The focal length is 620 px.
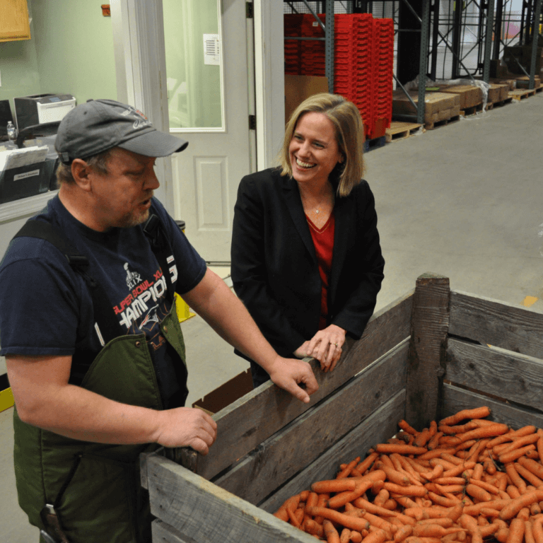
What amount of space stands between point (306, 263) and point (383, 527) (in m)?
0.86

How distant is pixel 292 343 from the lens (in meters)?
2.11

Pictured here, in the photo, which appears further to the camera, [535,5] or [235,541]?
[535,5]

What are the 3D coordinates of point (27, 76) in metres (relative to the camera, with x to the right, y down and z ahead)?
(-1.72, -1.38, 4.39)

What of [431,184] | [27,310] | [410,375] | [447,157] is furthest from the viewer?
[447,157]

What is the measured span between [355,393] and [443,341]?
485mm

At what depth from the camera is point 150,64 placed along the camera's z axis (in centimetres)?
411

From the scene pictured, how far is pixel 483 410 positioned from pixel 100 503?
1518 millimetres

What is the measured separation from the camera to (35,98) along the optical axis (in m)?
4.33

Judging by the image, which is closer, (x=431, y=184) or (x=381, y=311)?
(x=381, y=311)

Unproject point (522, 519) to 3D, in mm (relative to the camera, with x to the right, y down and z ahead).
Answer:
(790, 778, 1959)

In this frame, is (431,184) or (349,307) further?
(431,184)

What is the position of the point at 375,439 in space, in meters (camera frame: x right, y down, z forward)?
(0.40, 0.65, 2.40)

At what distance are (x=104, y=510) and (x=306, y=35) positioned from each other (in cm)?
892

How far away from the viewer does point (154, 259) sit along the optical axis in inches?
62.2

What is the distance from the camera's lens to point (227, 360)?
13.6ft

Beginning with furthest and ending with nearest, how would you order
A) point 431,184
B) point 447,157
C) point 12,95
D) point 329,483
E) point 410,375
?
1. point 447,157
2. point 431,184
3. point 12,95
4. point 410,375
5. point 329,483

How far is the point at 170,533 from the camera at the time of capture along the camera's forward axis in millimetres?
1433

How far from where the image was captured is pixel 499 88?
14250 mm

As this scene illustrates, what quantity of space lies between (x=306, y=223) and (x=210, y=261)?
143 inches

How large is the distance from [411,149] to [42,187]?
24.7ft

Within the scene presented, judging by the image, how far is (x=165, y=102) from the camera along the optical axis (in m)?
4.30

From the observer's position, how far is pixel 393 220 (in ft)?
22.7
